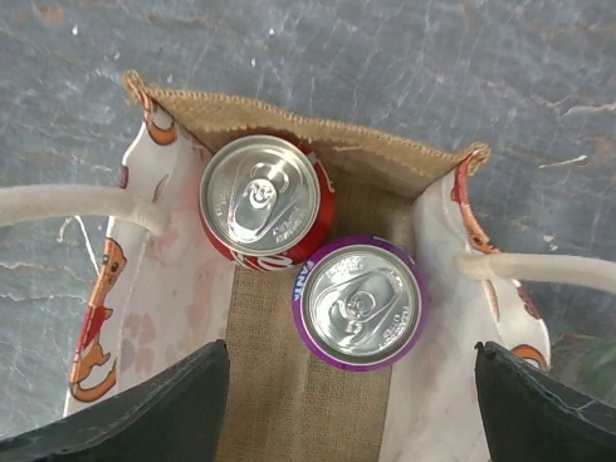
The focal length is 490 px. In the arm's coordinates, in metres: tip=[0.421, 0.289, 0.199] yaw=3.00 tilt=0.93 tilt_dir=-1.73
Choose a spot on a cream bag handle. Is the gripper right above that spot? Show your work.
Cream bag handle: at (567, 269)
Spot straight below the gripper: (349, 346)
Error right in the image ≈ 0.074 m
Error up in the image ≈ 0.029 m
Image right, in the arm's axes = (cos(yaw), sin(yaw)) = (cos(3.00), sin(3.00)) = (-0.990, 0.141)
Image up, in the arm's axes = (-sin(yaw), cos(yaw)) = (-0.141, -0.990)
Move = error right × image right + error up × image up = 0.074 × (-0.990, 0.141) + 0.029 × (-0.141, -0.990) = (-0.077, -0.018) m
Target = tip + move = (0.421, 0.289) + (-0.077, -0.018) = (0.344, 0.271) m
Distance to move = √((-0.077)² + (-0.018)²) = 0.079 m
Lined up (within 0.02 m)? 0.079 ≥ 0.02, so no
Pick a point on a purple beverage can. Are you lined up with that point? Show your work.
Purple beverage can: at (361, 300)
Spot straight below the gripper: (349, 346)
Error right in the image ≈ 0.005 m
Error up in the image ≈ 0.021 m
Image right, in the arm's axes = (cos(yaw), sin(yaw)) = (cos(3.00), sin(3.00)) = (-0.990, 0.141)
Image up, in the arm's axes = (-sin(yaw), cos(yaw)) = (-0.141, -0.990)
Move = error right × image right + error up × image up = 0.005 × (-0.990, 0.141) + 0.021 × (-0.141, -0.990) = (-0.008, -0.020) m
Target = tip + move = (0.421, 0.289) + (-0.008, -0.020) = (0.413, 0.269) m
Distance to move = √((-0.008)² + (-0.020)²) = 0.022 m
Lined up (within 0.02 m)? 0.022 ≥ 0.02, so no
